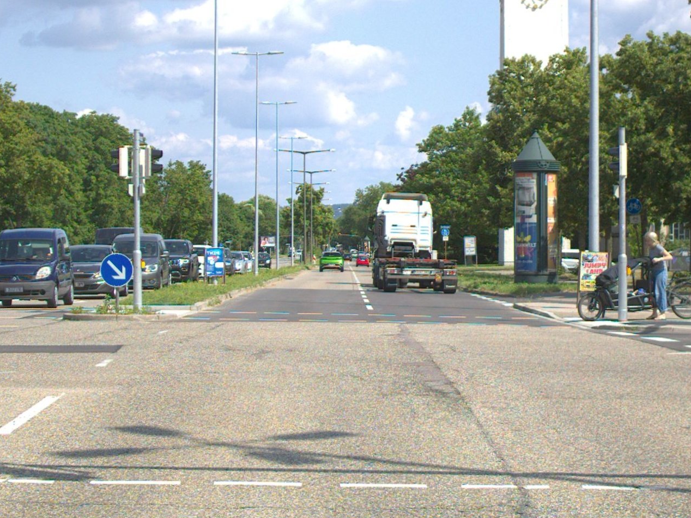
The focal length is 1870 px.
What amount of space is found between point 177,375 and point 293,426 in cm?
439

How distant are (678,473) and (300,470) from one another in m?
2.30

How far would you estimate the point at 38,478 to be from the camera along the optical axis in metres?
10.9

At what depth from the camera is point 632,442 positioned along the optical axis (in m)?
12.9

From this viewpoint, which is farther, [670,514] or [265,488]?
[265,488]

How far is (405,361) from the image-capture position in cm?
2010

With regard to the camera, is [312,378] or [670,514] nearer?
[670,514]

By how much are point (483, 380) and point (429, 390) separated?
127cm

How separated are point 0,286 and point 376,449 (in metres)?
28.3

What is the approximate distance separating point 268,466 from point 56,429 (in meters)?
2.33

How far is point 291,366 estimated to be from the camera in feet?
62.9

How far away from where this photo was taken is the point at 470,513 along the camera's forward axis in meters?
9.80

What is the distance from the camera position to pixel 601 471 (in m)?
11.5

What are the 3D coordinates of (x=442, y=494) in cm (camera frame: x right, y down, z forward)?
(54, 130, 1042)

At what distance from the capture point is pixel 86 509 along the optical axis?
968 centimetres

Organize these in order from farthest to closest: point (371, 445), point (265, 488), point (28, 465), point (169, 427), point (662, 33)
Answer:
point (662, 33) > point (169, 427) > point (371, 445) > point (28, 465) > point (265, 488)

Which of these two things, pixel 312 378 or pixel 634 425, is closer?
pixel 634 425

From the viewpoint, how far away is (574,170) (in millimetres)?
74669

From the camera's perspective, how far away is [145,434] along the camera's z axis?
13.1m

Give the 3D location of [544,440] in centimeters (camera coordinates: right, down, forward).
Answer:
(138, 125, 1295)

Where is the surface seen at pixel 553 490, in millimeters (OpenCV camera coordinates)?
(1173, 1298, 10554)

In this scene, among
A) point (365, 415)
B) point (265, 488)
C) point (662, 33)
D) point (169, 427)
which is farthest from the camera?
point (662, 33)

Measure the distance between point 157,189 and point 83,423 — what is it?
22.2 metres
